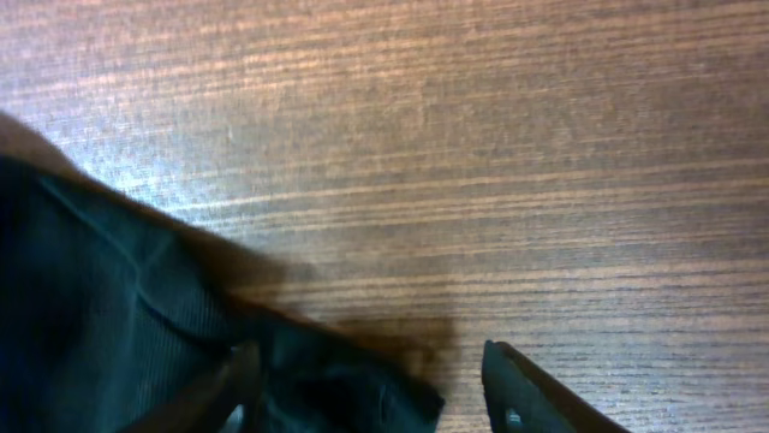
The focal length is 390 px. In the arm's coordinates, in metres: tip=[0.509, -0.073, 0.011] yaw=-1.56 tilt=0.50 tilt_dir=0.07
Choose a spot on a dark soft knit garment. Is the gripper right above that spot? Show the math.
Dark soft knit garment: pixel (118, 328)
Where the gripper would land: (382, 339)
Error right in the picture ≈ -0.080 m
Error up in the picture ≈ 0.002 m
Picture right, in the arm's axes = (cos(yaw), sin(yaw)) = (cos(-1.56), sin(-1.56)) = (0.011, -1.000)
Picture up, in the arm's axes = (-sin(yaw), cos(yaw)) = (1.000, 0.011)
Move = error right × picture right + error up × picture up = -0.080 × (0.011, -1.000) + 0.002 × (1.000, 0.011) = (0.001, 0.080) m
New position = tip + move = (0.509, -0.073) + (0.001, 0.080) = (0.510, 0.007) m
Distance to move = √(0.001² + 0.080²) = 0.080 m
Lined up (within 0.02 m)? 0.080 ≥ 0.02, so no
